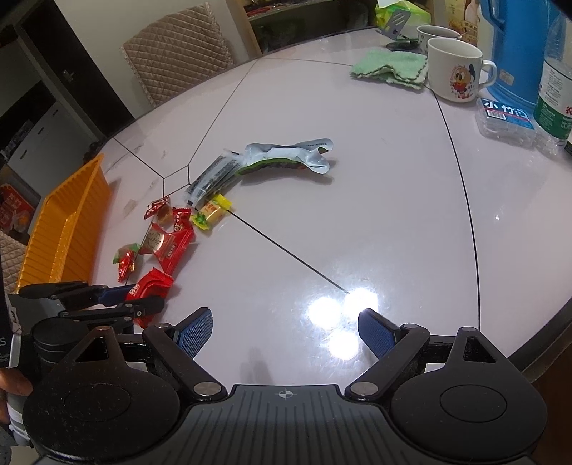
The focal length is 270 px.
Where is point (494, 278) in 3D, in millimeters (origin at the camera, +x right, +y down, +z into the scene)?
(183, 27, 182)

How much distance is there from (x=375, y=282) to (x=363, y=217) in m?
0.067

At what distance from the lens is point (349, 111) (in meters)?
0.333

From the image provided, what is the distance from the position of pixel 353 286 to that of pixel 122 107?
10.625 feet

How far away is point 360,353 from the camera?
19.1 centimetres

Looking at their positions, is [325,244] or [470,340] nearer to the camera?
[470,340]

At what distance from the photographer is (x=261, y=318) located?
0.228 metres

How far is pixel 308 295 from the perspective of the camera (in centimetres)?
22.6

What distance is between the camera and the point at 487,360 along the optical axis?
0.203 feet

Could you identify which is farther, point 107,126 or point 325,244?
point 107,126

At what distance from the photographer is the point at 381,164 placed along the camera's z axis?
27.2 centimetres

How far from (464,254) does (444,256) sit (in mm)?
21

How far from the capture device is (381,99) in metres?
0.332

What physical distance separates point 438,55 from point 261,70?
0.374m

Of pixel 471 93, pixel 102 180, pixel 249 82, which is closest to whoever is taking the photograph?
pixel 471 93

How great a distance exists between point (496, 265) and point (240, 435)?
0.246 metres

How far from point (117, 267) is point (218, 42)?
1.073m

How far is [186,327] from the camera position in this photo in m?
0.101

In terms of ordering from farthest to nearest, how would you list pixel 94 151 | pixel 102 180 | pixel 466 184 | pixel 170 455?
pixel 94 151, pixel 102 180, pixel 466 184, pixel 170 455

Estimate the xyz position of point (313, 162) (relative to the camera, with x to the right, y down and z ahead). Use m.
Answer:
(0.029, -0.089, 0.271)

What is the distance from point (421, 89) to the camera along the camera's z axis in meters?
0.325

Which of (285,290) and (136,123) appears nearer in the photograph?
(285,290)

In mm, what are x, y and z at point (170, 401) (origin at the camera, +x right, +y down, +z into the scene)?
(-26, 35, 50)
